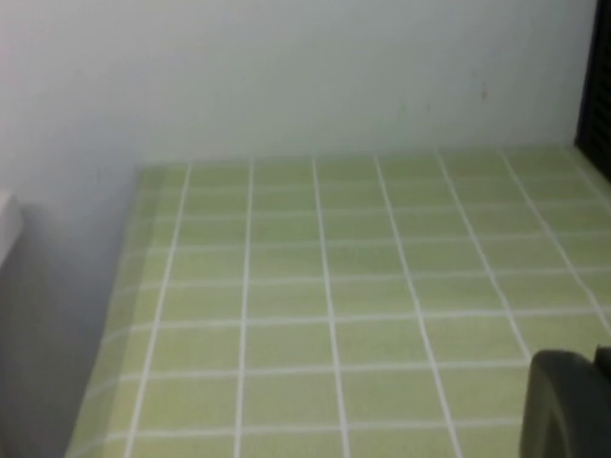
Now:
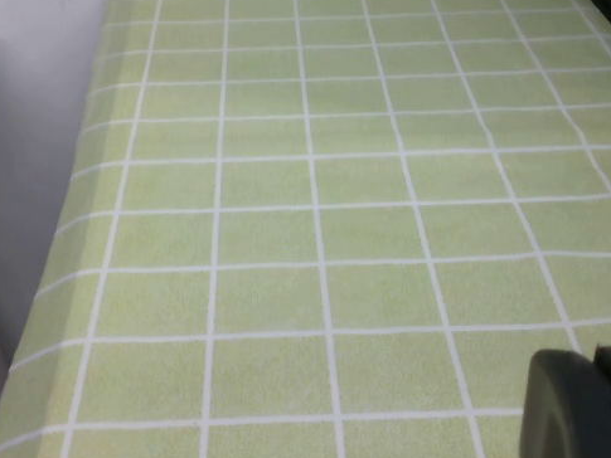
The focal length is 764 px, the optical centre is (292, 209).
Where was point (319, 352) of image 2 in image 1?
out of view
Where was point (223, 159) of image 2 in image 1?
[247, 321]
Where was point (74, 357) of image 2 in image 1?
out of view
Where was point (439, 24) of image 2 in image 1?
[450, 190]
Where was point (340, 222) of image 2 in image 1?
[361, 384]
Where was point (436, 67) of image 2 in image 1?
[449, 231]
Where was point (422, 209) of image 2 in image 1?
[441, 371]
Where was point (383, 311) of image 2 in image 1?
out of view
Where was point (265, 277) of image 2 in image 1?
[288, 442]
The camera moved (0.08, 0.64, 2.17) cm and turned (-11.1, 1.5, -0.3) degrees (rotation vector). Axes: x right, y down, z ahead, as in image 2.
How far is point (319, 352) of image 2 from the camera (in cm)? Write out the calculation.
Match in image 1: out of view, so can't triangulate
Estimated depth ≈ 31.7 cm
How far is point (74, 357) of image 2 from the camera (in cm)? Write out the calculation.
Match in image 1: out of view, so can't triangulate
Estimated depth ≈ 31.9 cm
